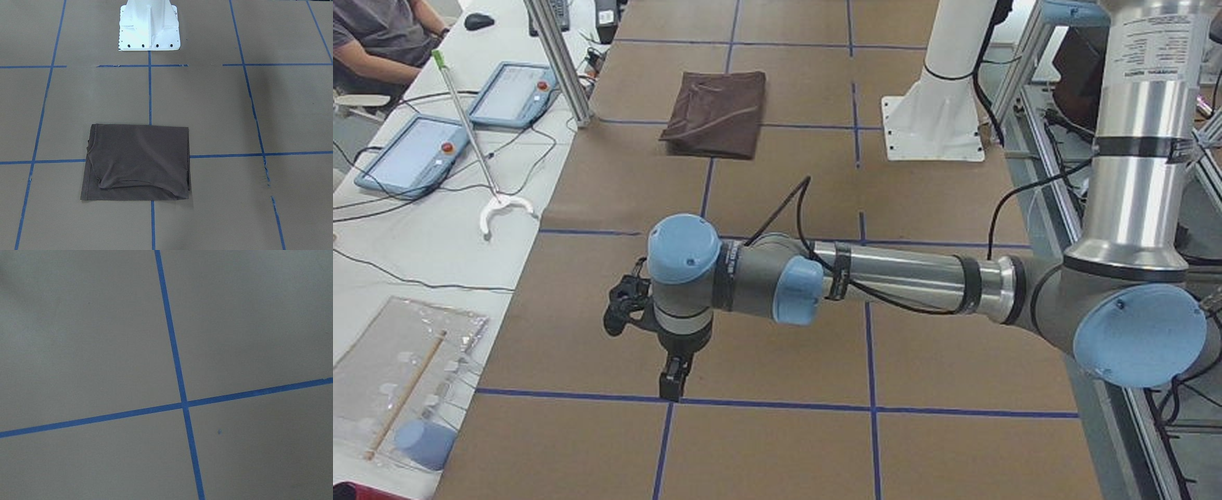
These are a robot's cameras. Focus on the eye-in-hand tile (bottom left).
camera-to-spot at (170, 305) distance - 43.1 cm
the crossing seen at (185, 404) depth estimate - 40.8 cm
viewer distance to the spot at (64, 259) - 45.5 cm
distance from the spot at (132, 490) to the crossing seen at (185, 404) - 16.5 cm
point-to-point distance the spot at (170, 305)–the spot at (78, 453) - 30.1 cm
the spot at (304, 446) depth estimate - 38.8 cm
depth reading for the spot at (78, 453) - 40.9 cm
